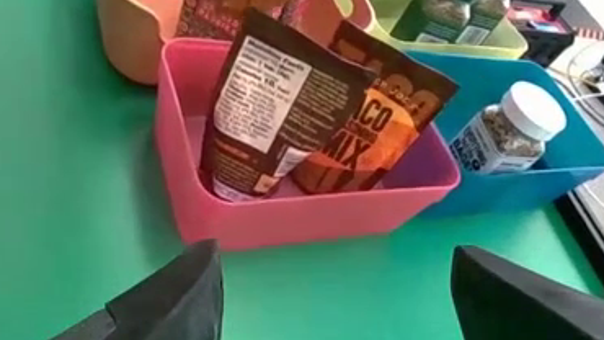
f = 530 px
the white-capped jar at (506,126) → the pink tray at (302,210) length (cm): 16.7
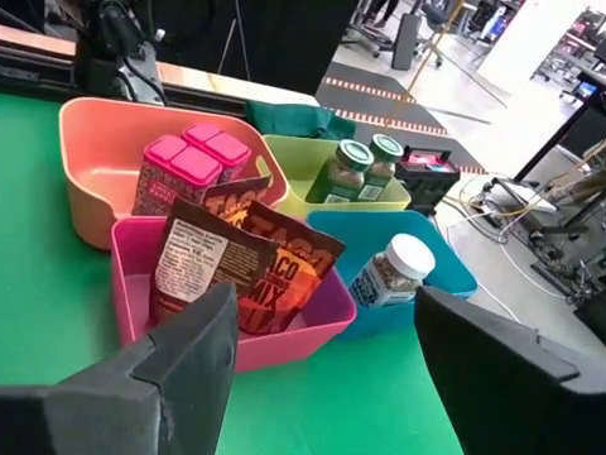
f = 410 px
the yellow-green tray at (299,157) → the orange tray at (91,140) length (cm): 25.2
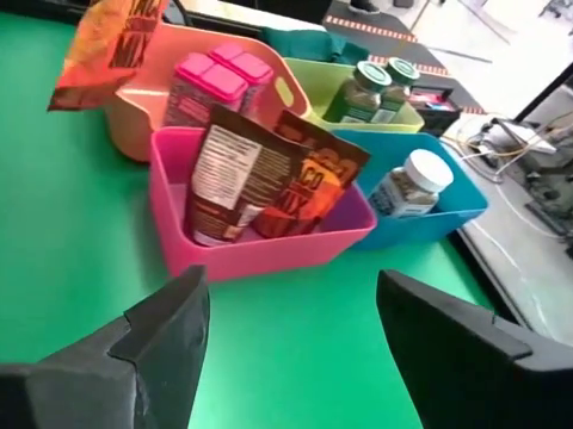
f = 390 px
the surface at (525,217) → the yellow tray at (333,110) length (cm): 245.5
